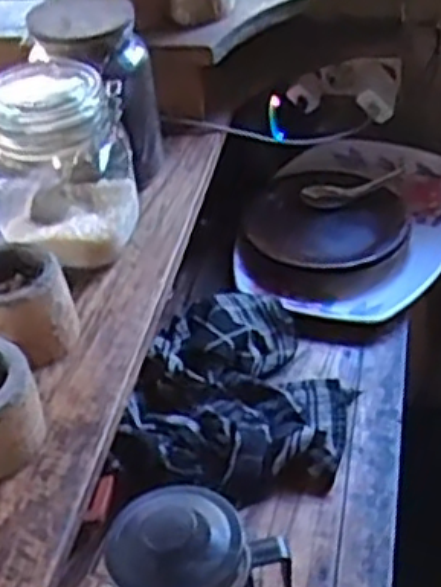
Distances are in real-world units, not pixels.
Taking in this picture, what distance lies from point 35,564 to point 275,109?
27.95 inches

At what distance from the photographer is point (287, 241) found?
1022 millimetres

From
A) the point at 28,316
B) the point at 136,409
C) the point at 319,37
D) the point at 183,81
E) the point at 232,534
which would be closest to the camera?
the point at 232,534

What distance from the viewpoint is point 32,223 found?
807mm

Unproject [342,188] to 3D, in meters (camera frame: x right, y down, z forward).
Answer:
(0.148, -0.127, 1.072)

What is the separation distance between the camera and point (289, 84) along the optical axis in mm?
1120

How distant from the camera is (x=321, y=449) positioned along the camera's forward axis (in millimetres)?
764

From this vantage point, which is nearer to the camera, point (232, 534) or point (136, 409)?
point (232, 534)

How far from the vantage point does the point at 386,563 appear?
0.702 meters

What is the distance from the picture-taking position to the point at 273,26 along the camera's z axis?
1021 mm

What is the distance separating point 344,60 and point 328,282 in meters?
0.313

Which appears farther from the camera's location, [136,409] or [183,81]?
[183,81]

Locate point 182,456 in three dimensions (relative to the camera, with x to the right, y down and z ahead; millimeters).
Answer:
(-32, 140, 753)

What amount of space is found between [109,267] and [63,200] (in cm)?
8.9

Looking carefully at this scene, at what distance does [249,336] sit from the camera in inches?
34.35

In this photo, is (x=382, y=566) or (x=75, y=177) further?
(x=75, y=177)

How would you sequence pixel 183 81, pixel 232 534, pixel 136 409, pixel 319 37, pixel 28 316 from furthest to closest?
pixel 319 37 > pixel 183 81 > pixel 136 409 > pixel 28 316 > pixel 232 534

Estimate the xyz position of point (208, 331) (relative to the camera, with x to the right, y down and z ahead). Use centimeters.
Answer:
(-1.1, 3.8, 86.1)

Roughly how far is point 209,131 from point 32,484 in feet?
1.556

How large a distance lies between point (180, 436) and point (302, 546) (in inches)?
5.56

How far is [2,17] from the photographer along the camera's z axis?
1284mm

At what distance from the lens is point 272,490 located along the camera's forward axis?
758mm

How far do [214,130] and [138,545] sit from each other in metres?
0.536
